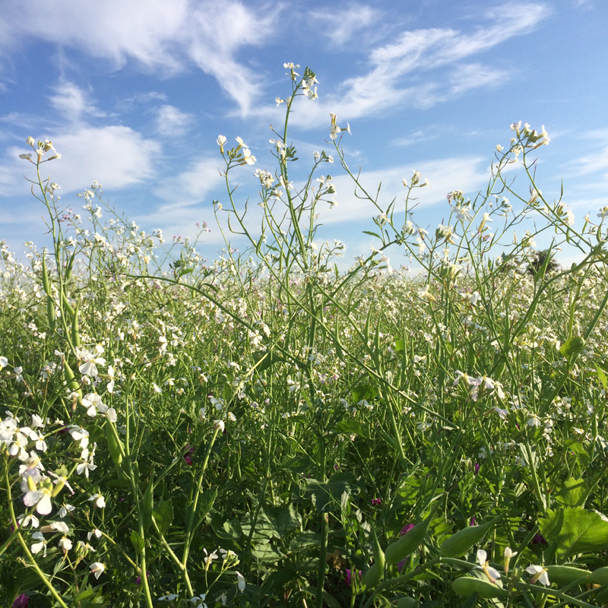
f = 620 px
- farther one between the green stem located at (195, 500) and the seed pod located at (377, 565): green stem
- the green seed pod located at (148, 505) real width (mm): 9
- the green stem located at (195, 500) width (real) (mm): 4
